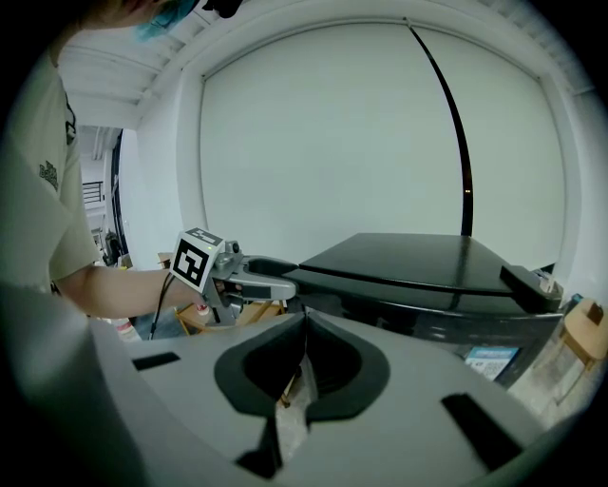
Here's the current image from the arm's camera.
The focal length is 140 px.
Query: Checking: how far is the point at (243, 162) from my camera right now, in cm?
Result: 80.4
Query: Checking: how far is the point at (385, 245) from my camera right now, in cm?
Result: 29.5
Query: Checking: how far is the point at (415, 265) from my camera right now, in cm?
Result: 17.9
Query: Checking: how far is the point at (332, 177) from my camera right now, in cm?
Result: 71.0
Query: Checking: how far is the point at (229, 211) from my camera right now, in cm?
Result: 91.9
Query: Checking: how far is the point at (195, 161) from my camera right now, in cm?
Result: 85.5
